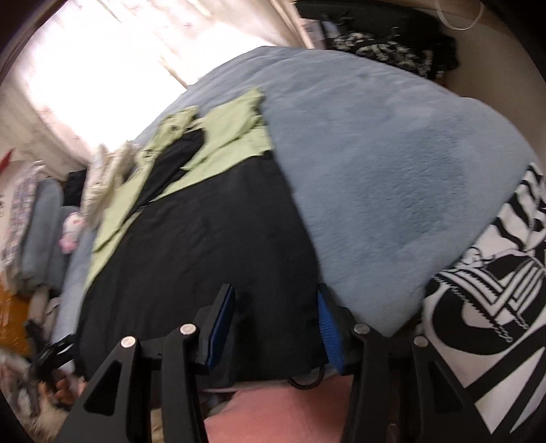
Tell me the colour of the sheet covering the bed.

Greyish blue

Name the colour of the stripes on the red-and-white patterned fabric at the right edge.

It's black and white, not red.

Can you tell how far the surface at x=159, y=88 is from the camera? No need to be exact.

About 991mm.

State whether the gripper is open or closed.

The gripper is open.

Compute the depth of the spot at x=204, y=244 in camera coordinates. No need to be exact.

About 200mm.

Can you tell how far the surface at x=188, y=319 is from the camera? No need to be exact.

About 165mm.

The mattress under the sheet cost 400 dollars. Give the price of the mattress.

The mattress cost 400 dollars.

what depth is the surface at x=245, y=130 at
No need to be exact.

About 302mm.

